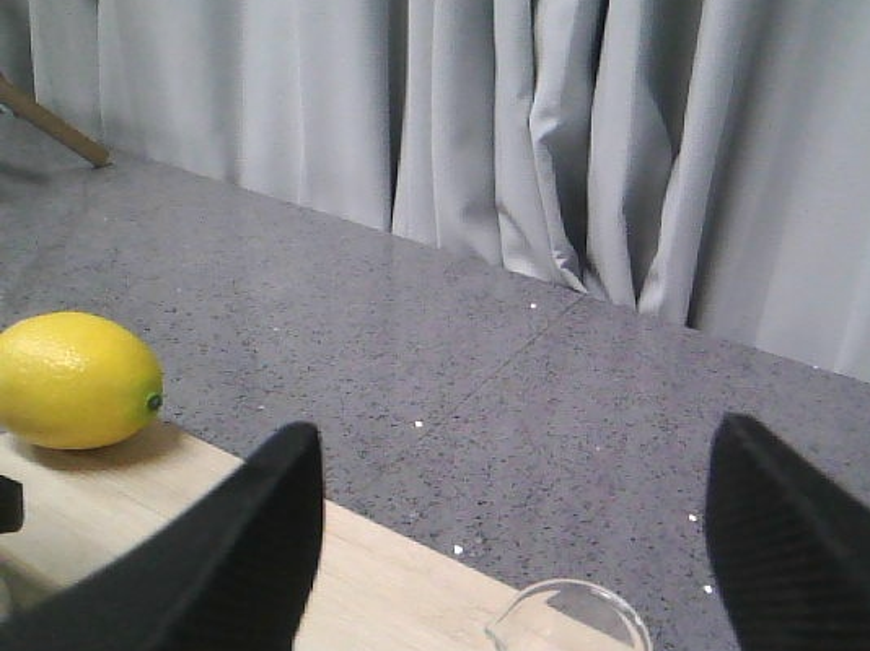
Robot, how far forward along the gripper's pointing direction is the yellow lemon located at (x=82, y=381) from your fingertips in inches? Number only. Answer: 8.8
Should the end effector go left or right so it's aligned with the yellow lemon located at (x=82, y=381)? Answer: left
